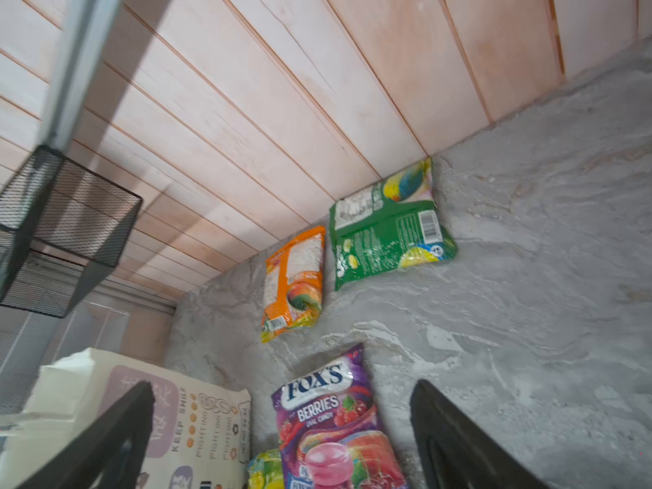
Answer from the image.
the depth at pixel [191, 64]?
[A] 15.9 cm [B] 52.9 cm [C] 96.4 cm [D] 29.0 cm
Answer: [D] 29.0 cm
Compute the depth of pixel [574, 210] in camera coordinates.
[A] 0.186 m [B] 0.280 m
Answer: [B] 0.280 m
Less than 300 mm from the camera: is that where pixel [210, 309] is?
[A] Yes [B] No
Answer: [B] No
